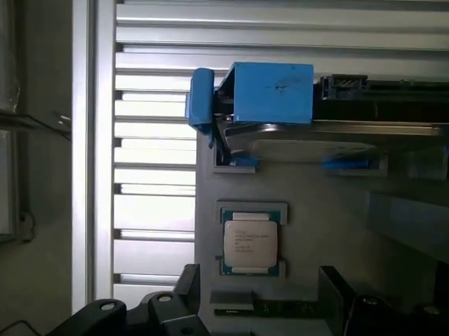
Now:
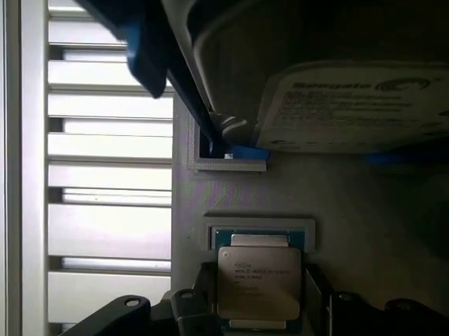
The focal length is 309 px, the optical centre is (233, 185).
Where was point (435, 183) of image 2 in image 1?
[365, 180]
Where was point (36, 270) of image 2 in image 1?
[105, 239]
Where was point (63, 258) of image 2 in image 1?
[122, 230]
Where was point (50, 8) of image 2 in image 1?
[116, 66]
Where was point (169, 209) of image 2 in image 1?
[193, 198]
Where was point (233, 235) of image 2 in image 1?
[234, 213]
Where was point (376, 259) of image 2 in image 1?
[328, 229]
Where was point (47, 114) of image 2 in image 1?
[114, 135]
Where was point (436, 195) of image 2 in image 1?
[367, 188]
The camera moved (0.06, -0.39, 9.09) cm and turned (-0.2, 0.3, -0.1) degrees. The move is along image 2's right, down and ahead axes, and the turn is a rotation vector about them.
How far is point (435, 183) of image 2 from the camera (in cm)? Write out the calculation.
In image 1: (365, 180)
Lens distortion: small
Corrected for the turn = (365, 180) rotated by (0.2, -0.3, 0.1) degrees = (363, 179)
Parallax in x = 363 - 435 = -72 px
Pixels from centre = 363 - 233 = 130 px
Depth = (focal length · move right - pixels from centre · move ahead) / parallax = (309 · 0.06 - 130 · 9.09) / (-72) = (18.54 - 1181.7) / (-72) = -1163.16 / (-72) = 16.2 cm
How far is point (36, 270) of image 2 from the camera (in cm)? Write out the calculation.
In image 1: (105, 239)
Lens distortion: small
Corrected for the turn = (105, 239) rotated by (0.2, -0.3, 0.1) degrees = (103, 238)
Parallax in x = 103 - 36 = 67 px
Pixels from centre = 103 - 233 = -130 px
Depth = (focal length · move right - pixels from centre · move ahead) / parallax = (309 · 0.06 - (-130) · 9.09) / 67 = (18.54 - (-1181.7)) / 67 = 1200.24 / 67 = 17.9 cm
